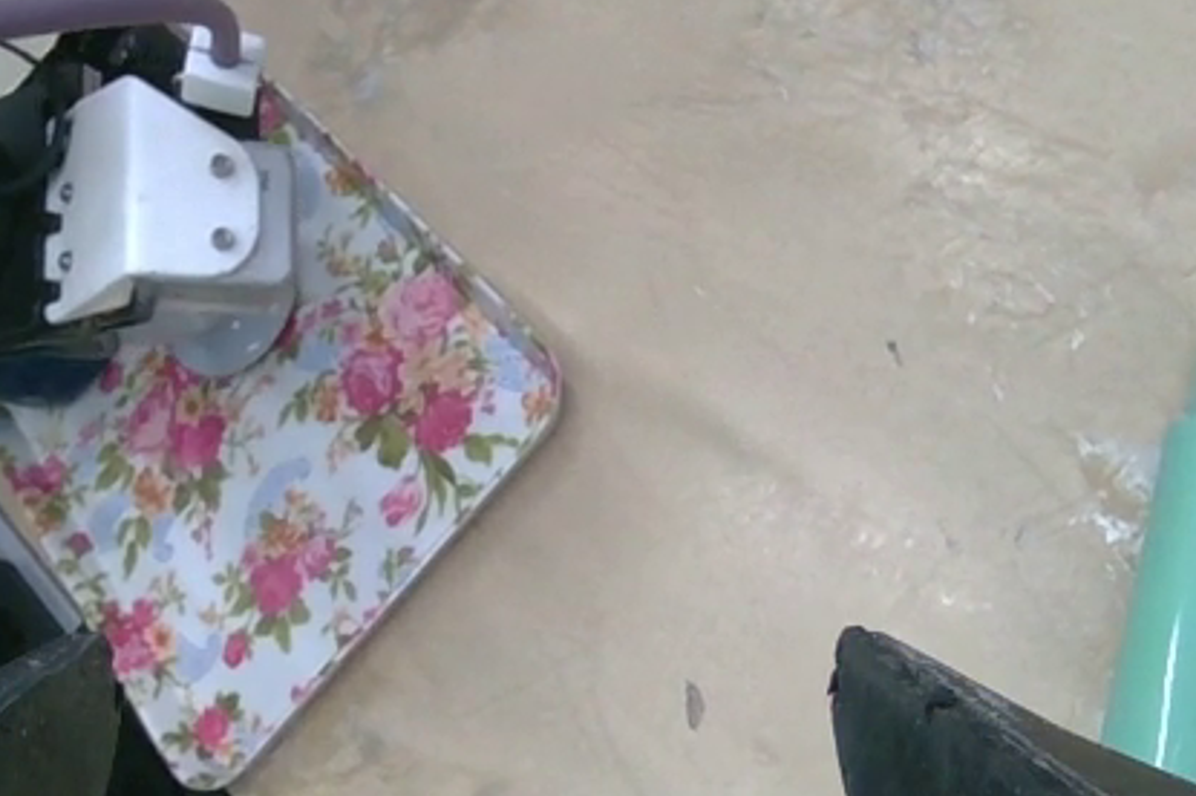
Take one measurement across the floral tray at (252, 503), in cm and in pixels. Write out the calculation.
True size ≈ 21.2 cm
Edges: (90, 615), (432, 236)
Apparent size = √((432 - 90)² + (615 - 236)²) = 510 px
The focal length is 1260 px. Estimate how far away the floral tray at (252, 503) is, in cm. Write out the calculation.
Distance = focal length · true size / apparent size = 1260 · 21.2 / 510 = 52.4 cm
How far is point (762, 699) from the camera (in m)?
0.377
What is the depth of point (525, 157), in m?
0.475
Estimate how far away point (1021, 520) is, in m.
0.351
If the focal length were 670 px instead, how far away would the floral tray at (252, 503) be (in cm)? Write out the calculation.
Distance = focal length · true size / apparent size = 670 · 21.2 / 510 = 27.9 cm
